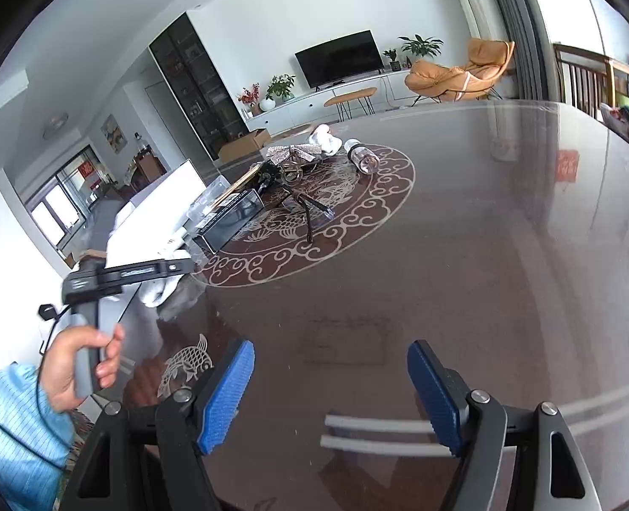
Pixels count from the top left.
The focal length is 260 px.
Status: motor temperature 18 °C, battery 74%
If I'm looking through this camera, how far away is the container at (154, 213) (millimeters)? 423 mm
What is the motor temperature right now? The motor temperature is 18 °C.
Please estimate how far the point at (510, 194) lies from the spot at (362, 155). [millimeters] 190 mm
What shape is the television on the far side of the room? A flat rectangle
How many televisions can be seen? There is one television.
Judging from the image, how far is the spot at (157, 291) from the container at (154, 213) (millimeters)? 204 mm
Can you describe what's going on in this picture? A hand in a light blue sleeve holds a gripper device beside a glossy brown table with assorted items on it, in a living room with a TV and a tan lounge chair, while blue-padded gripper jaws show at the bottom.
